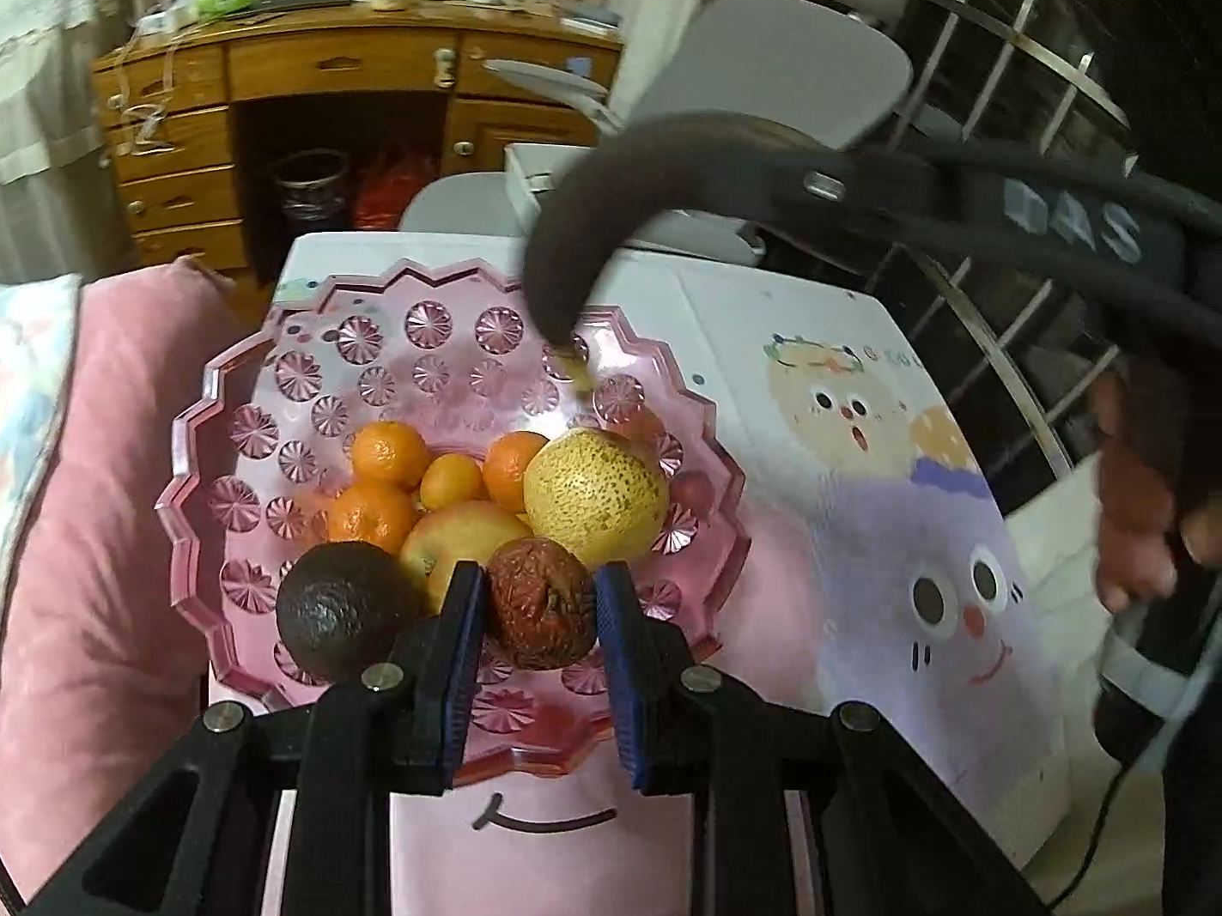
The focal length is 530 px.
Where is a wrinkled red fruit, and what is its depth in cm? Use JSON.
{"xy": [543, 613], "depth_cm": 11.0}
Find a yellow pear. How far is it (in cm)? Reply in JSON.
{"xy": [596, 495], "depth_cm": 21.3}
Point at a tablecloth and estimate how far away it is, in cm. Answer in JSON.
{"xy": [862, 517], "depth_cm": 34.4}
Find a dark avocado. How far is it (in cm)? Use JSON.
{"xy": [341, 611], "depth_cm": 16.5}
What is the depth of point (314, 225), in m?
1.277
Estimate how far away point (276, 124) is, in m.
1.138
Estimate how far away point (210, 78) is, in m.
0.732
